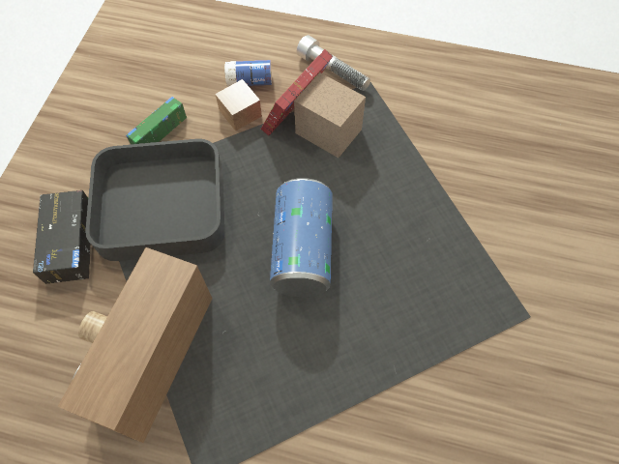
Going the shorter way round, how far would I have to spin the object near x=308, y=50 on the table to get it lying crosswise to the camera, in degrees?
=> 40
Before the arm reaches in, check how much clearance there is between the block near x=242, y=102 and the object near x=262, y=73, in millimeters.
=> 9
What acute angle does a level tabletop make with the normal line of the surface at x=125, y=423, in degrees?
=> 0
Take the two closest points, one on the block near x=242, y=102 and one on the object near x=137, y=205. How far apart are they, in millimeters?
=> 49
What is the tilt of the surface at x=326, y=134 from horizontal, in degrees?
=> 90
